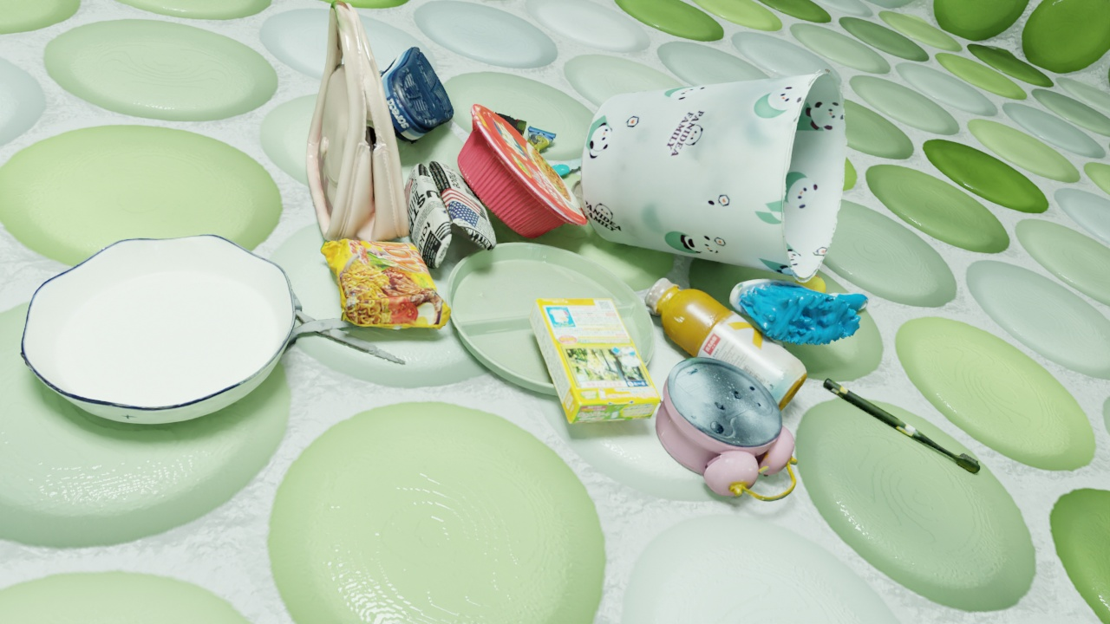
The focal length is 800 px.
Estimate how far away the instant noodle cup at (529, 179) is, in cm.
94.3
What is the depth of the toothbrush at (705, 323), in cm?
93.1
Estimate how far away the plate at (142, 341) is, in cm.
66.4
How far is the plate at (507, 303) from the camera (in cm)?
84.6
